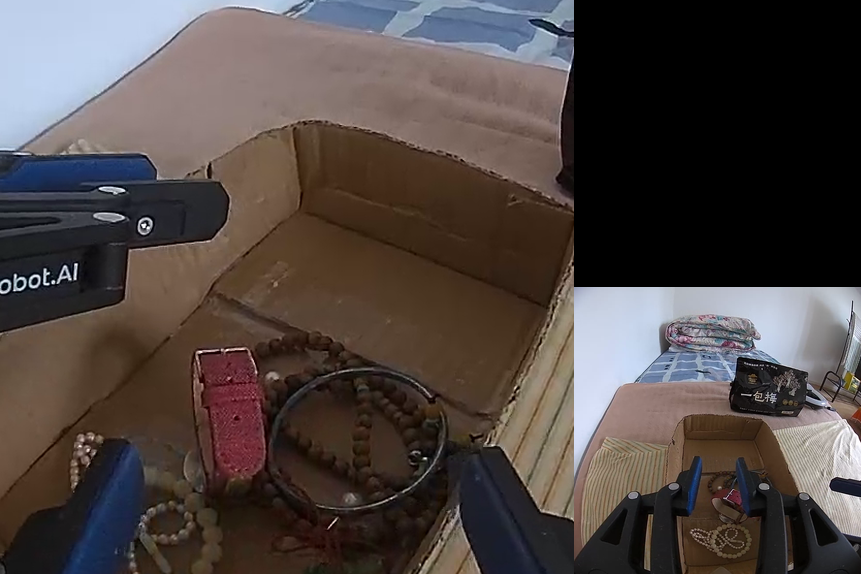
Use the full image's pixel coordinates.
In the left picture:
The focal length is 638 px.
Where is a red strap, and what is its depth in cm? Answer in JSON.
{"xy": [234, 415], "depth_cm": 21.0}
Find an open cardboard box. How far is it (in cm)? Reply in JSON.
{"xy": [393, 177], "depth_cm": 31.8}
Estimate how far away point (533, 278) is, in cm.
29.3
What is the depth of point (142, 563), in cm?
21.9
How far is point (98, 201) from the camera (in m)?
0.14
